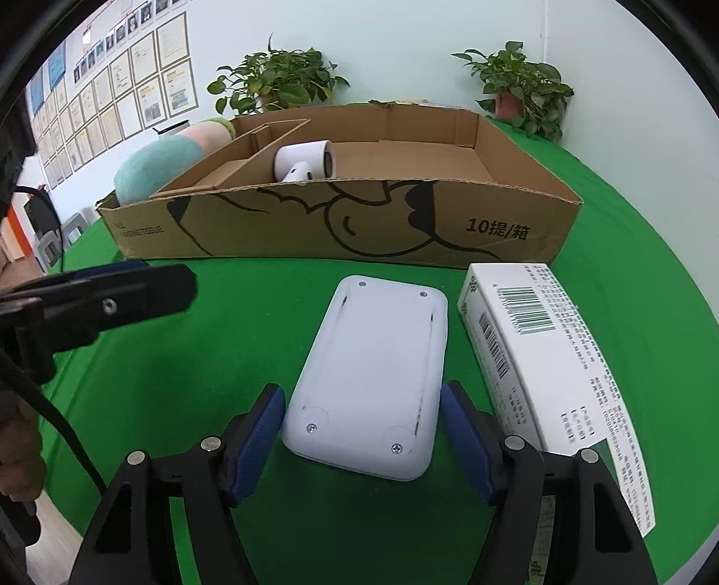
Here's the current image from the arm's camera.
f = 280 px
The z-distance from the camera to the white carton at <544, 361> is 4.2 inches.
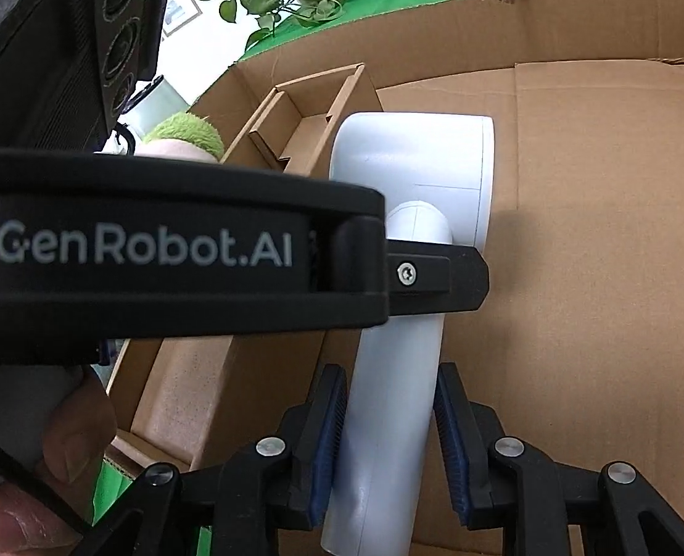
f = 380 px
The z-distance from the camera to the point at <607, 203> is 6.4 inches.
